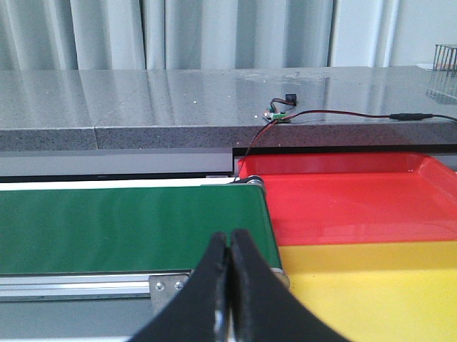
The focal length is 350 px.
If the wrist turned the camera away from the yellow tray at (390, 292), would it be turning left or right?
Left
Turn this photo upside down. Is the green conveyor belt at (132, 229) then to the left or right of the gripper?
Right
